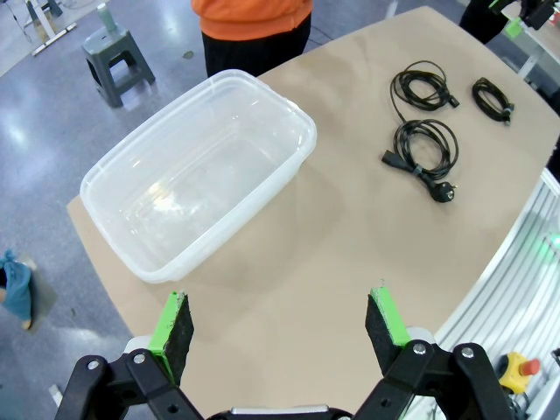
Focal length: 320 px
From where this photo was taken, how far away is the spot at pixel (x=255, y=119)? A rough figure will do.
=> 2ft
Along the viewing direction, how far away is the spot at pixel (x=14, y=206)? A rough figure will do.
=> 5ft
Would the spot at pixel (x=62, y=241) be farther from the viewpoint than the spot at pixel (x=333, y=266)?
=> yep
